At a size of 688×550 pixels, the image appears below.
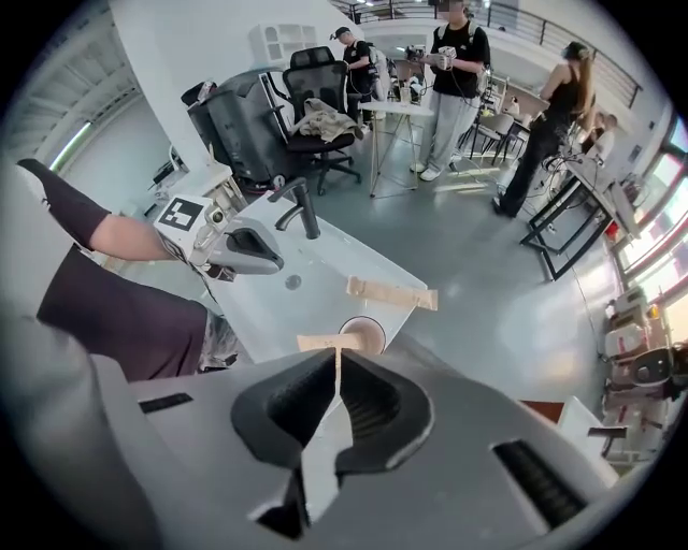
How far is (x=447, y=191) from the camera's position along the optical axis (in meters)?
1.281

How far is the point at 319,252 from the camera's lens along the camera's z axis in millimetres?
460

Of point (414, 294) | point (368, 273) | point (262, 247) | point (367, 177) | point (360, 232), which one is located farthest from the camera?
point (367, 177)

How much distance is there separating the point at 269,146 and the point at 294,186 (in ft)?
4.273

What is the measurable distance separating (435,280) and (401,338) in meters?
0.413

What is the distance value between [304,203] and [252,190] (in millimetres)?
1411

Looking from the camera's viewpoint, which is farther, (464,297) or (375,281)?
(464,297)

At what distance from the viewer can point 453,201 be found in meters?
1.216

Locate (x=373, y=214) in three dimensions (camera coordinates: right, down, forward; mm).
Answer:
(252, -432, 1195)

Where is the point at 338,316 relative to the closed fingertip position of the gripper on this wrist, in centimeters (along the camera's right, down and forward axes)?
(0.1, 5.4, 26.5)

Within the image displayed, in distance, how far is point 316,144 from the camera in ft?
3.284

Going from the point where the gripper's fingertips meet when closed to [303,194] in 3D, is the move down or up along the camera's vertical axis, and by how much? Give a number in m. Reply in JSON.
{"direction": "up", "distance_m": 0.232}

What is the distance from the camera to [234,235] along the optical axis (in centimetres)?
22.2

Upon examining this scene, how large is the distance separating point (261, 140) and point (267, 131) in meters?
0.087

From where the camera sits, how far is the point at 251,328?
36.2cm

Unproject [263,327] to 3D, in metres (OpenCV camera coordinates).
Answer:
(-0.187, 0.138, 0.364)

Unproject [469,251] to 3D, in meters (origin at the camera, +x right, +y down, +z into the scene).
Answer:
(0.908, -0.132, 0.971)

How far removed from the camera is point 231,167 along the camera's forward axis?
50.79 inches

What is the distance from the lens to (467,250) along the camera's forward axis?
97.8 cm

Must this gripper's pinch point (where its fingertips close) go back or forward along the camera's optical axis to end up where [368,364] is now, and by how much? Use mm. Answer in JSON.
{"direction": "back", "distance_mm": 23}

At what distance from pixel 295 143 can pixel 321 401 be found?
148.5 cm

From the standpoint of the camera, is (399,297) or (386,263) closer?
(399,297)

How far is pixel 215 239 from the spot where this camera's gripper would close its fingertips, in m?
0.231

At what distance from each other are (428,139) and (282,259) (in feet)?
5.778

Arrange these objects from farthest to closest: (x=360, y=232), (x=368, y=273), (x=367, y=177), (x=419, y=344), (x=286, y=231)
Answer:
1. (x=367, y=177)
2. (x=360, y=232)
3. (x=419, y=344)
4. (x=286, y=231)
5. (x=368, y=273)

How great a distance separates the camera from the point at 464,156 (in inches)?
64.59

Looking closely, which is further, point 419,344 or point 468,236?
point 468,236
